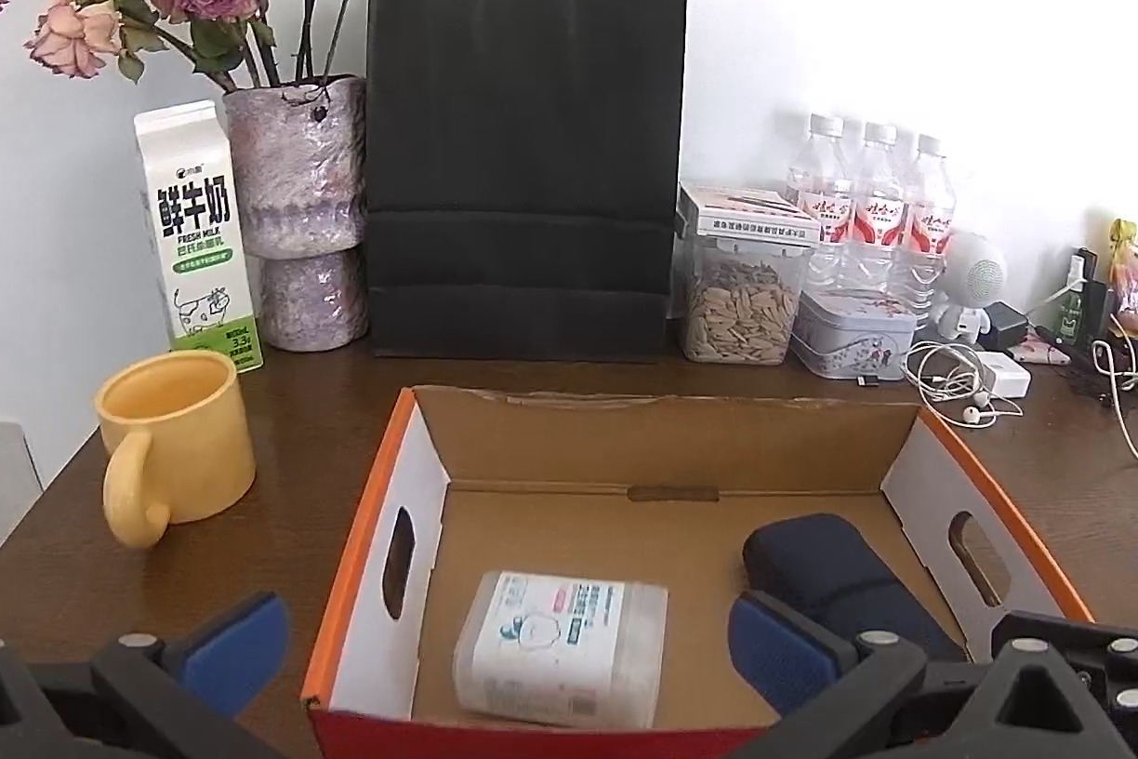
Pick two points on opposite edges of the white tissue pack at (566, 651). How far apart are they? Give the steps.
Actual size ≈ 8.2 cm
Endpoints: (459, 642), (661, 660)
Apparent size = √((661 - 459)² + (660 - 642)²) = 203 px
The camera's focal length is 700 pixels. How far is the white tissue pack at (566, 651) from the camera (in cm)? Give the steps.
Depth = focal length · actual size / apparent size = 700 · 8.2 / 203 = 28.3 cm
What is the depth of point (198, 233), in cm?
49.9
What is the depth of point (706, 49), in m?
0.56
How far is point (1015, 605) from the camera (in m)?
0.27
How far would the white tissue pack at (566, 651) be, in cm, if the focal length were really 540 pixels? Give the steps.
Depth = focal length · actual size / apparent size = 540 · 8.2 / 203 = 21.8 cm
